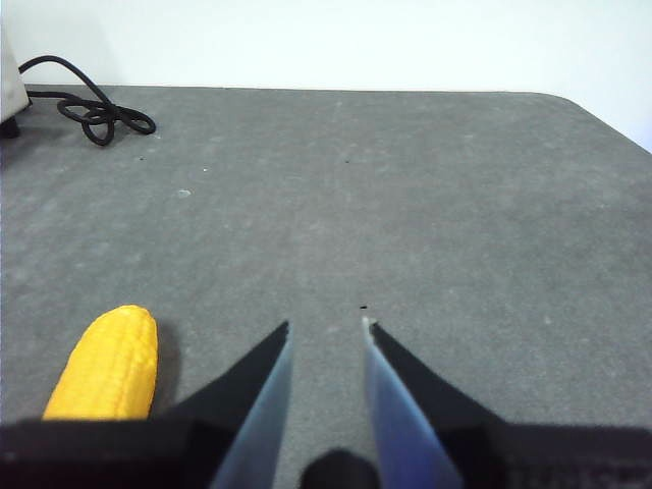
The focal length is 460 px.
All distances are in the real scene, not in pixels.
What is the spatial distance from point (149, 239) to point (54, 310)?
0.091 m

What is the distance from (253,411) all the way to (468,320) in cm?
25.1

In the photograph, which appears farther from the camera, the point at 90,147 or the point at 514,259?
the point at 90,147

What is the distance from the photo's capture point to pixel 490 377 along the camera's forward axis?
0.270m

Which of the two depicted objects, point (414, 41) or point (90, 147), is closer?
point (90, 147)

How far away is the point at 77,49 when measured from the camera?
0.689 meters

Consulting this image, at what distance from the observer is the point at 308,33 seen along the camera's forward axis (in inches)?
26.95

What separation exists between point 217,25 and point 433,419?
0.715 meters

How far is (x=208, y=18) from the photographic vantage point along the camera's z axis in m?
0.669

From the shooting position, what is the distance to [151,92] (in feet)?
2.302

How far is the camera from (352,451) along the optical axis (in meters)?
0.228

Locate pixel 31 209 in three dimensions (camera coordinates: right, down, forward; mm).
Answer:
(-267, -30, 406)

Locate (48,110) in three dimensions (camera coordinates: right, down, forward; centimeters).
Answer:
(-38.2, -17.7, 61.7)

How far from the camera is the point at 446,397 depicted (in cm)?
8.8

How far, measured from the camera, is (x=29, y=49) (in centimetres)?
68.6

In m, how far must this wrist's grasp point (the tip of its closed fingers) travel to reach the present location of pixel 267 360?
0.035

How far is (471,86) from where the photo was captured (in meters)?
0.741

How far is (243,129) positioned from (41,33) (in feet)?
1.195

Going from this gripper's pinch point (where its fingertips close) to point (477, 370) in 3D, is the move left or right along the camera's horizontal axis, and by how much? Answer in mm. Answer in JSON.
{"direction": "right", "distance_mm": 85}

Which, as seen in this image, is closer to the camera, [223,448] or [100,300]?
[223,448]

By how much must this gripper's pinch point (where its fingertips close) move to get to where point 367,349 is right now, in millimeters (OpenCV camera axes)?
(21, 41, 151)

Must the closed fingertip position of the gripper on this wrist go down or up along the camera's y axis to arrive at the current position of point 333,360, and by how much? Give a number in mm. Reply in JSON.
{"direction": "down", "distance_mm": 45}

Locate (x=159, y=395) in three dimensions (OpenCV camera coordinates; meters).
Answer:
(-0.095, 0.083, 0.251)

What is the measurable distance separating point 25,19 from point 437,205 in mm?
655

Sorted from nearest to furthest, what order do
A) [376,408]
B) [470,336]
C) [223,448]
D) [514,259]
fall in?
1. [223,448]
2. [376,408]
3. [470,336]
4. [514,259]

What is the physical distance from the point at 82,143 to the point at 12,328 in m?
0.309

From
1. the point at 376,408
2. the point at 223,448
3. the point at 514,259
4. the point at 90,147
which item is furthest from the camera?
the point at 90,147
